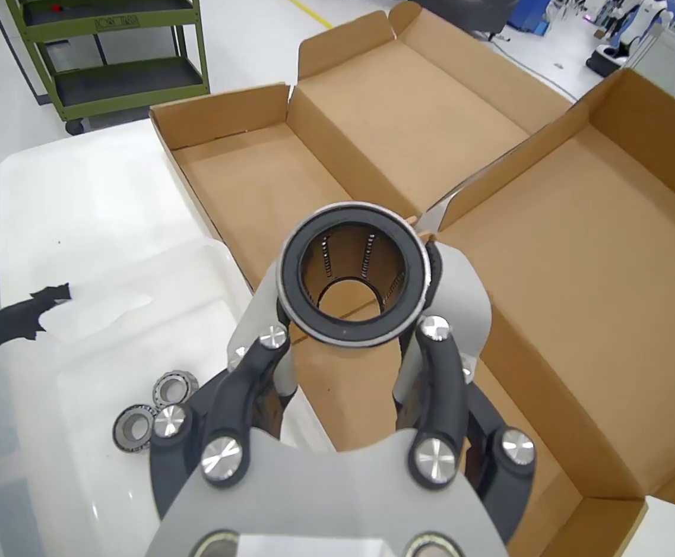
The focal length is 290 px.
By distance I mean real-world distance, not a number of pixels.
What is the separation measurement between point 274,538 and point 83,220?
0.436m

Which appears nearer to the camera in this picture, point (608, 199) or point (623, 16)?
point (608, 199)

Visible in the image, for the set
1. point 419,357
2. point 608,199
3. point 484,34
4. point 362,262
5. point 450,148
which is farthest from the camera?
point 484,34

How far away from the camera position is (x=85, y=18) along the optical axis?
0.878 m

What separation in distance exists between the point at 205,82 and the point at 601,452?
1741mm

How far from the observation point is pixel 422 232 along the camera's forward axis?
0.317 m

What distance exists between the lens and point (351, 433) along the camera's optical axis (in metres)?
0.268

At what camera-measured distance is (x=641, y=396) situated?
0.726 ft

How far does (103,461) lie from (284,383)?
0.259 meters

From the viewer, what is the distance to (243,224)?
0.362m

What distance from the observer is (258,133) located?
1.477 feet

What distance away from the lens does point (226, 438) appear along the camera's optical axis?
0.062 meters

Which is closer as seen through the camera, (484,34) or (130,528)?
(130,528)

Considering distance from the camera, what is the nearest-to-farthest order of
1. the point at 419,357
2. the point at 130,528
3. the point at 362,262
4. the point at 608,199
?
the point at 419,357 → the point at 362,262 → the point at 130,528 → the point at 608,199

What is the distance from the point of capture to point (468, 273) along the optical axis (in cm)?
9.7

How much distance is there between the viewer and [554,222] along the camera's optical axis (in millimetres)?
267

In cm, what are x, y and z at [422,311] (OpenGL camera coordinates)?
(2.7, -1.1, -9.2)

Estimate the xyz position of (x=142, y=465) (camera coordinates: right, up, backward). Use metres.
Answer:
(-0.165, -0.158, -0.236)

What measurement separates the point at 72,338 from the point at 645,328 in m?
0.496

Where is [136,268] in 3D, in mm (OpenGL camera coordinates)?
(-159, 8, -220)

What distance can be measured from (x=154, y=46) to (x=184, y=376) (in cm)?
178.8

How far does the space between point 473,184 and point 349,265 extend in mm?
204

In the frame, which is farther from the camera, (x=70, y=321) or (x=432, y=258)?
(x=70, y=321)
